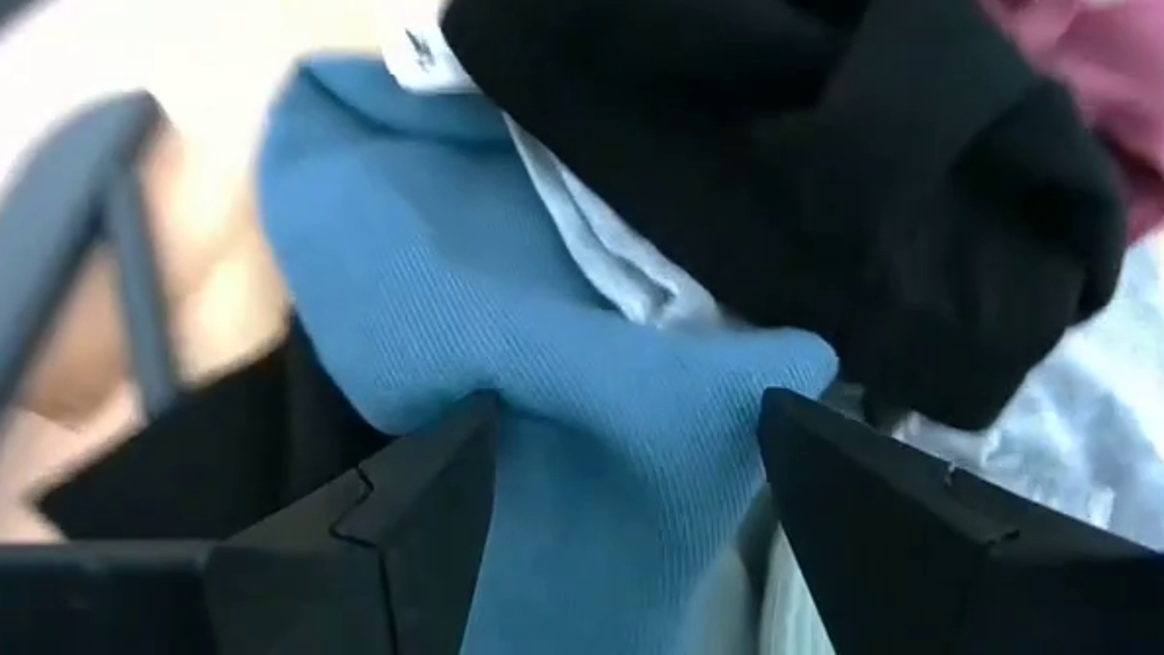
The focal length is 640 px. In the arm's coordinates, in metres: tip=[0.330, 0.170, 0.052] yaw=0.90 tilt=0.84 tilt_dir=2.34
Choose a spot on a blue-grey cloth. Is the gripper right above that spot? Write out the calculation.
Blue-grey cloth: pixel (582, 359)
Going straight down, the gripper lands at: (625, 414)
Error right in the image: about -0.008 m
Error up in the image: about 0.008 m
Image right, in the arm's axes = (cos(yaw), sin(yaw)) = (cos(0.90), sin(0.90)) = (0.622, 0.783)
Image up, in the arm's axes = (-sin(yaw), cos(yaw)) = (-0.783, 0.622)
Move = error right * image right + error up * image up = -0.008 * (0.622, 0.783) + 0.008 * (-0.783, 0.622) = (-0.011, -0.001) m
New position = tip + move = (0.330, 0.170) + (-0.011, -0.001) = (0.319, 0.169) m
Length of the move = sqrt((-0.011)^2 + (-0.001)^2) = 0.011 m
Lined up (within 0.02 m)? 0.011 < 0.02, so yes
